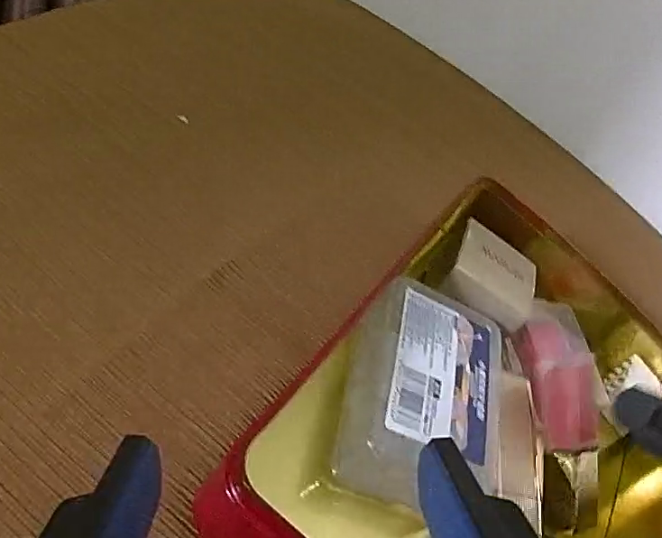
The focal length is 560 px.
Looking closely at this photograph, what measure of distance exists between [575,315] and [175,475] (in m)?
0.263

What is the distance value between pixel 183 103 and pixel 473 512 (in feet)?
1.088

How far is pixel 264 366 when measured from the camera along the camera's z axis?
0.840 feet

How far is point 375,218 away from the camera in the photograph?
1.160 feet

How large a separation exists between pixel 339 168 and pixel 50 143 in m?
0.188

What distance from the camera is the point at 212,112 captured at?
0.359 m

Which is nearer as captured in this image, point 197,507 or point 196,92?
point 197,507

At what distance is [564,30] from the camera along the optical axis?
500 mm

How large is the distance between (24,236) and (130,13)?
25.5 cm

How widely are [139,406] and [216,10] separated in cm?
38.0

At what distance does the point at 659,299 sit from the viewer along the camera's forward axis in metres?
0.447

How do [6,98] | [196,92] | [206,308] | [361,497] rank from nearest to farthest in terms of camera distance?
[361,497] < [206,308] < [6,98] < [196,92]

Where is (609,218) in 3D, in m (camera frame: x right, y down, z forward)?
(0.274, -0.050, 0.495)

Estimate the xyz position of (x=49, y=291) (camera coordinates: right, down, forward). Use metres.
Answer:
(-0.131, 0.010, 0.234)

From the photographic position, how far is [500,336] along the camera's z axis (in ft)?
0.875

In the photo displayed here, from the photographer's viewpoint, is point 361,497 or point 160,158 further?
point 160,158

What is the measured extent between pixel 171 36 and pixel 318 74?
0.410ft

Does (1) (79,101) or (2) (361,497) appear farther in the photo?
(1) (79,101)

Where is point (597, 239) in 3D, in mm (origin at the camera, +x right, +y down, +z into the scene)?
(241, -28, 459)

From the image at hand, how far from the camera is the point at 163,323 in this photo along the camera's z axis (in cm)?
24.9

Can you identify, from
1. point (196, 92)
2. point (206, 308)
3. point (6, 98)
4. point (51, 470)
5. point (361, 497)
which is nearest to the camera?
point (51, 470)

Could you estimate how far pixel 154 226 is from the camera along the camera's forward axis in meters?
0.282

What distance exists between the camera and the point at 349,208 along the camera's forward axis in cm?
34.9
